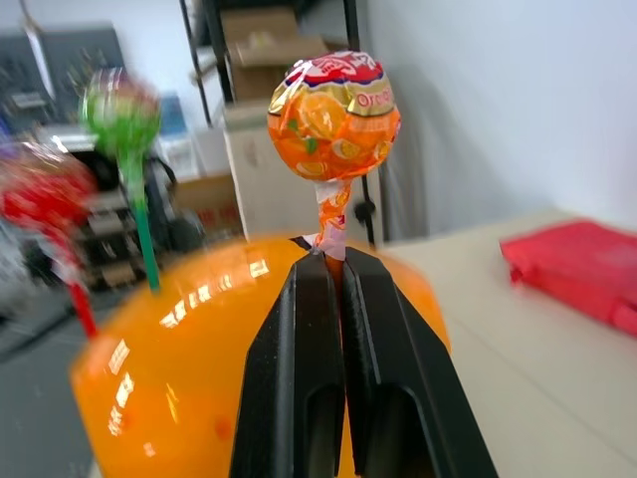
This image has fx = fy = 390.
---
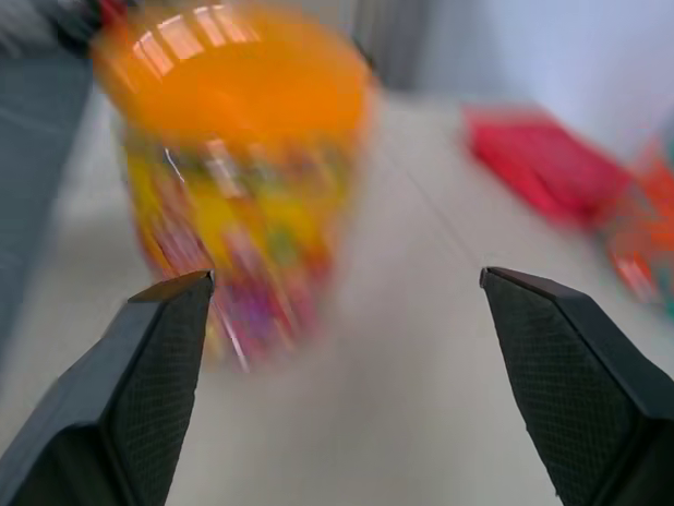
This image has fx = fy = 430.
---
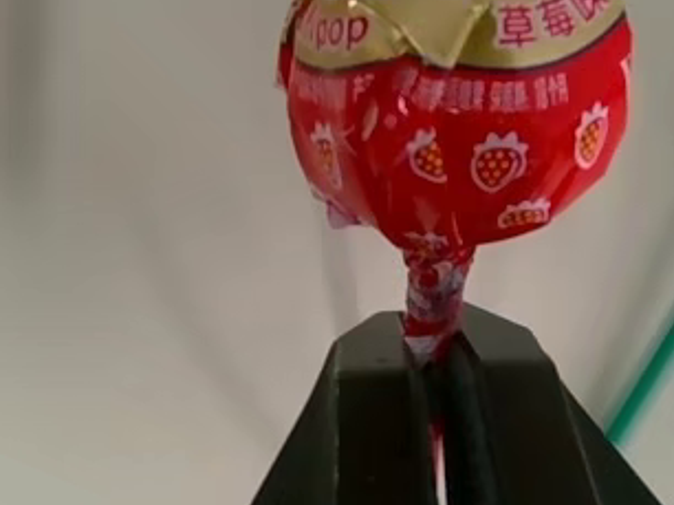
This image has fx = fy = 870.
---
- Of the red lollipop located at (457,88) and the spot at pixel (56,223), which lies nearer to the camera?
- It's the red lollipop located at (457,88).
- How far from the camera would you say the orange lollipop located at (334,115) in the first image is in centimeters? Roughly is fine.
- The depth is 9 cm.
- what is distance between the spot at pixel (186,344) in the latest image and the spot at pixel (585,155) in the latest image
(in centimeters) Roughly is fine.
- About 8 cm, straight-line.
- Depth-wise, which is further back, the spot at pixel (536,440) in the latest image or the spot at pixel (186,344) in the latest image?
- The spot at pixel (186,344) in the latest image is the farther one.
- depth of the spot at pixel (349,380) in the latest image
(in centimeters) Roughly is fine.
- Its depth is about 8 cm.
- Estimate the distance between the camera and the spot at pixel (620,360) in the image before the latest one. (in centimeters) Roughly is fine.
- Its depth is about 6 cm.
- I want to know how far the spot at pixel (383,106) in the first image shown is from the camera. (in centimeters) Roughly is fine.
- Roughly 9 cm from the viewpoint.
